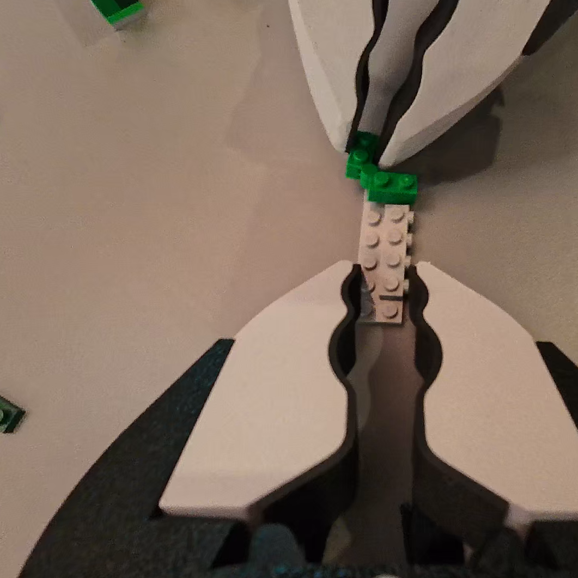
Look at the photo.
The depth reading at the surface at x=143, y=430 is 8.1 centimeters.
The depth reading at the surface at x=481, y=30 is 10.4 centimeters.
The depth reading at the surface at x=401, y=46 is 17.1 centimeters.
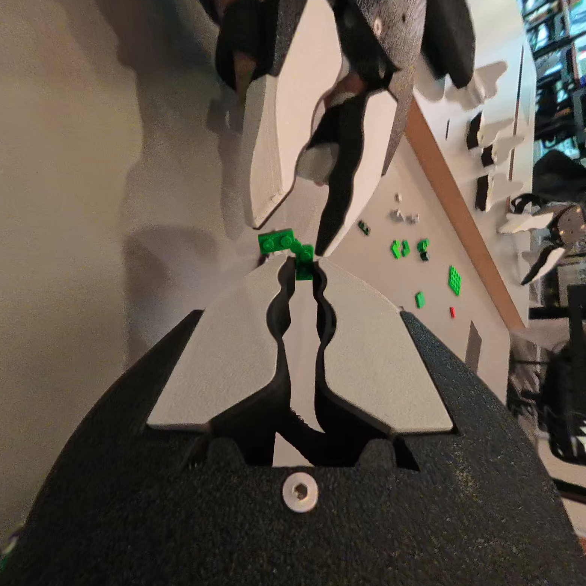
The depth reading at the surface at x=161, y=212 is 17.5 centimeters.
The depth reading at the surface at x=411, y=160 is 39.0 centimeters.
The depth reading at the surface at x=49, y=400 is 13.7 centimeters.
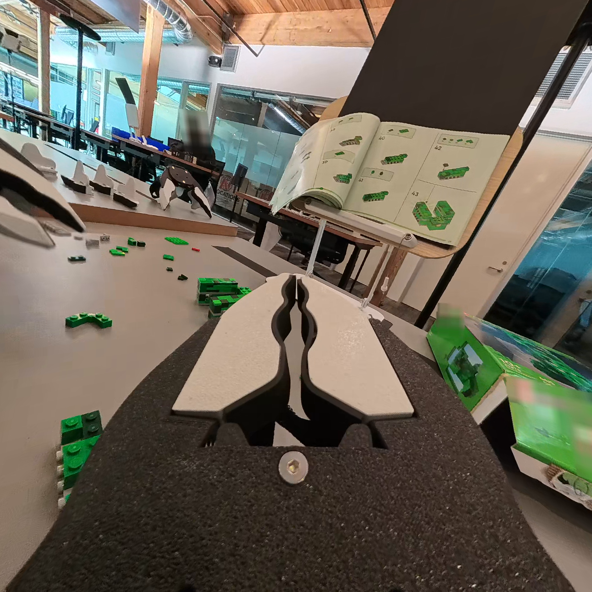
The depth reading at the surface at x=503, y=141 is 36.4 centimeters.
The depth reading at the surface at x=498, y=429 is 26.7 centimeters.
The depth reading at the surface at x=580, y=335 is 255.9 centimeters.
